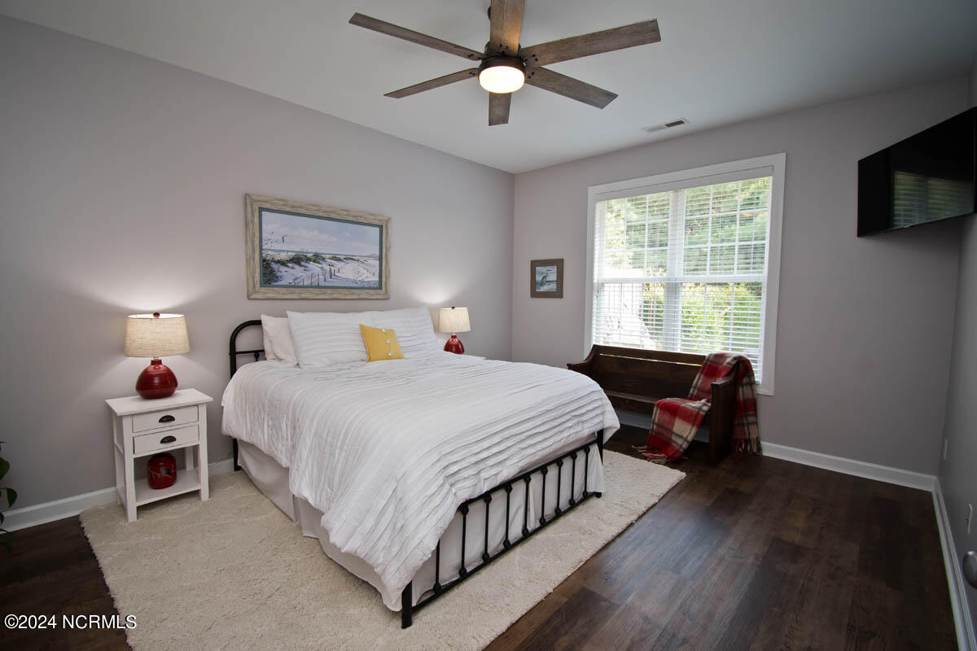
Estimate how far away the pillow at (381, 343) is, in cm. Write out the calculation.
Edge pixels: (360, 325), (403, 357)
Actual size ≈ 42.8 cm
Size in pixels = sqrt((403 - 360)^2 + (357 - 325)^2) = 54 px
Focal length ≈ 410 px
Depth = focal length * actual size / size in pixels = 410 * 42.8 / 54 = 325.0 cm
